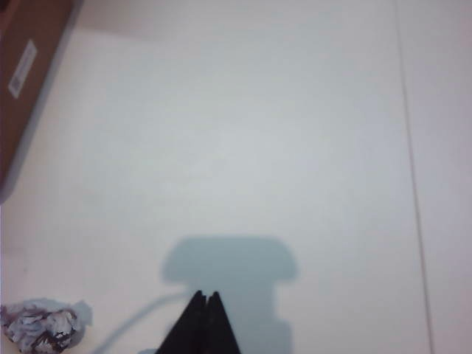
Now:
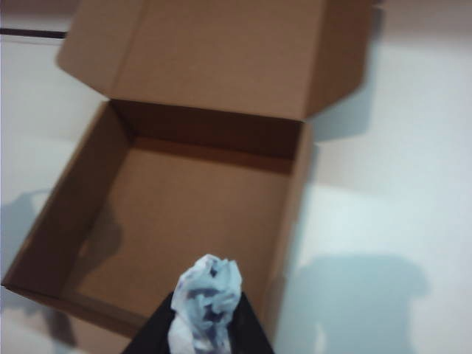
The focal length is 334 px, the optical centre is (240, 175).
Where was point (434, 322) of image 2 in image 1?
[184, 142]
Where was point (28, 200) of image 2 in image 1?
out of view
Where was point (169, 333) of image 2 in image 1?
on the gripper
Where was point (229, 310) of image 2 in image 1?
moved
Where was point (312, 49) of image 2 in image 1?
out of view
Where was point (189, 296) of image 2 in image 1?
moved
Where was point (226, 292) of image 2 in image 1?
moved
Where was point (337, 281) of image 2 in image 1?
[93, 116]
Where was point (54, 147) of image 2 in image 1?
out of view
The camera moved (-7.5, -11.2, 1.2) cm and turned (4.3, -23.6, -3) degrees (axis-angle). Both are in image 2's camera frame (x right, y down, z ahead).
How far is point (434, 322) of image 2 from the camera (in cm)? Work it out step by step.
Same point in image 1: (184, 142)
Lens distortion: small
Without the rotation = (184, 142) rotated by (-4.3, 23.6, 3) degrees = (325, 168)
Shift in y = 168 - 322 = -154 px
Pixels from centre = 168 - 175 = -7 px
Depth = (focal length · move down - pixels from centre · move ahead) / shift = (334 · (-11.2) - (-7) · 1.2) / (-154) = (-3740.8 - (-8.4)) / (-154) = -3732.4 / (-154) = 24.2 cm
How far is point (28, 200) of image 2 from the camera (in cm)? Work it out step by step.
Same point in image 1: out of view, so can't triangulate
Depth ≈ 37.5 cm
